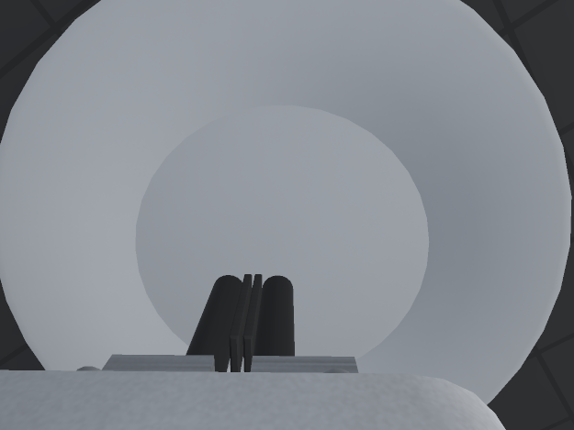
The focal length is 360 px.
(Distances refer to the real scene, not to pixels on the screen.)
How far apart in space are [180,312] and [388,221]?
95 millimetres

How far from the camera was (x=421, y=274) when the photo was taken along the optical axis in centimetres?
14.9

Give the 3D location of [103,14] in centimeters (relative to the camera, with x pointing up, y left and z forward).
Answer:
(6.0, 5.5, 10.7)

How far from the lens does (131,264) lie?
0.481 feet

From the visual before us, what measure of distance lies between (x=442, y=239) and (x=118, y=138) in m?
0.127

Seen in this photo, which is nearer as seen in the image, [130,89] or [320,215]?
[130,89]

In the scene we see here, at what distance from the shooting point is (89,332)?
0.480 feet

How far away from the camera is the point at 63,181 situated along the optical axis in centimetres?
12.8

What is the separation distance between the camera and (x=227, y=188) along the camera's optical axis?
0.138 metres

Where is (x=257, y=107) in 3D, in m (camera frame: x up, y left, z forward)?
(0.039, 0.011, 0.130)

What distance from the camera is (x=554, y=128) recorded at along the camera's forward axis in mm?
117

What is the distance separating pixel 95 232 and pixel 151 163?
0.035 m

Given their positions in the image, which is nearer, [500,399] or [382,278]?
[382,278]

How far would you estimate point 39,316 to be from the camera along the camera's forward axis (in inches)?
5.48

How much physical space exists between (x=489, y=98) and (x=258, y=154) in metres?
0.080

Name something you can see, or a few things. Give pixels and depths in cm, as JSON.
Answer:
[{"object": "plate", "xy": [287, 178], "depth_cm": 13.7}]

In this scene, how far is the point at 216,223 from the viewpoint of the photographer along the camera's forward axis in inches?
5.60

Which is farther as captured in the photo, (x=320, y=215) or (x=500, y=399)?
(x=500, y=399)
